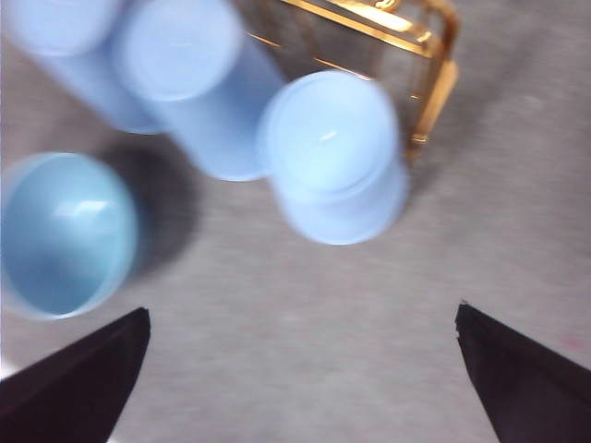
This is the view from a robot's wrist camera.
Project the fingertip-to-cup @ <329, 137> vector onto the approach axis: how long is it? roughly 7.3cm
To get the cup @ <329, 137> straight ahead of the gripper, up or down in its camera view? up
Exercise: find the lateral displacement from the fingertips to the cup @ <329, 137>. 1.0cm right
